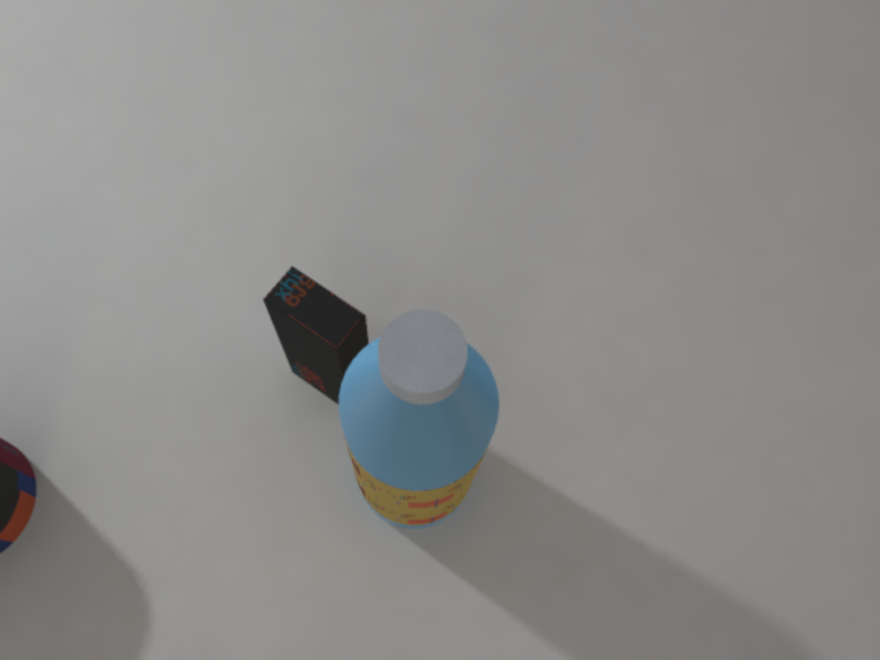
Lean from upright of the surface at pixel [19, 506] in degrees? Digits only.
2
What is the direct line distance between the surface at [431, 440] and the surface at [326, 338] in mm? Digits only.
91
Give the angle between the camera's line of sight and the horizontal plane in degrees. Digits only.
68
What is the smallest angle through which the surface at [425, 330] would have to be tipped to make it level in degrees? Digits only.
0
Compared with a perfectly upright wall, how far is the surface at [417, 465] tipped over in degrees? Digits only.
27
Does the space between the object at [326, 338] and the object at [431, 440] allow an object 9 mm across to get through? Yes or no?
Yes
